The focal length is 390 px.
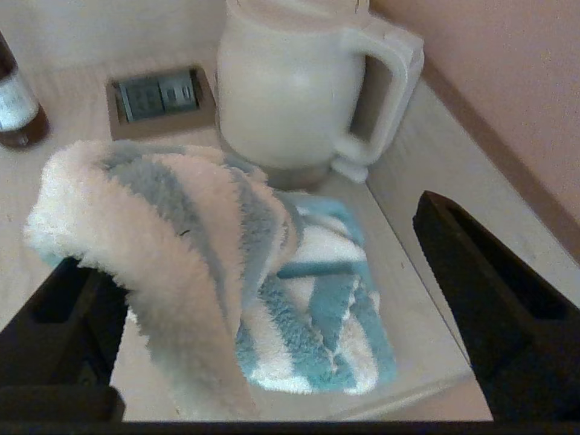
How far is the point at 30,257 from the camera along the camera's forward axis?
370 mm

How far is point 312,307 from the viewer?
283 millimetres

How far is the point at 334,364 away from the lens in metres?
0.286

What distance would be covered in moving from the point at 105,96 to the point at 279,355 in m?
0.427

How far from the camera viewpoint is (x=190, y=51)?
569mm

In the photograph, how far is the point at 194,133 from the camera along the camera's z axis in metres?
0.479

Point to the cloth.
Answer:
[154, 206]

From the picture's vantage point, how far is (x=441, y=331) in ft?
1.185

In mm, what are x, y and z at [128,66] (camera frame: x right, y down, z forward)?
(-235, -220, 544)

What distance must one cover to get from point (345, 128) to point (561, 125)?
17.7 cm

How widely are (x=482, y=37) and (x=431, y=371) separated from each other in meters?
0.261

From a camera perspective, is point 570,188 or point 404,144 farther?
point 404,144

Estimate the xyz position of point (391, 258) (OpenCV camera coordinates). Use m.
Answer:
(0.099, 0.041, 0.397)

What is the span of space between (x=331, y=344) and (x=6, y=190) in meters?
0.394

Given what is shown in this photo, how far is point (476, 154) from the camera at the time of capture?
11.05 inches

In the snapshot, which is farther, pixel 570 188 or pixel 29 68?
pixel 29 68

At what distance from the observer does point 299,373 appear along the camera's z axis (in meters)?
0.277

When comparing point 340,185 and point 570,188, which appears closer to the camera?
point 570,188
